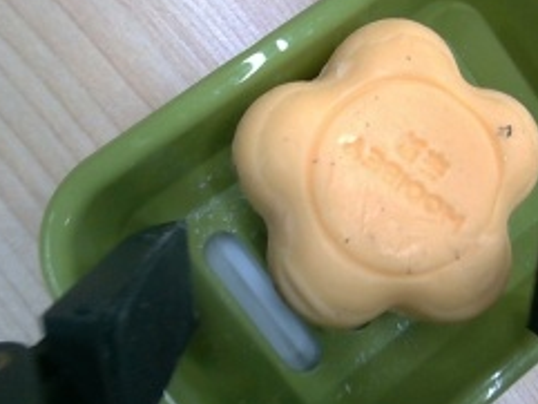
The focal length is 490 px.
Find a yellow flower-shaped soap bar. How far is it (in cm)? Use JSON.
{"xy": [387, 152], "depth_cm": 7.6}
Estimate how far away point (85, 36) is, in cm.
12.4
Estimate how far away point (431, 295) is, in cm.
7.7
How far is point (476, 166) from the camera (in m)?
0.08
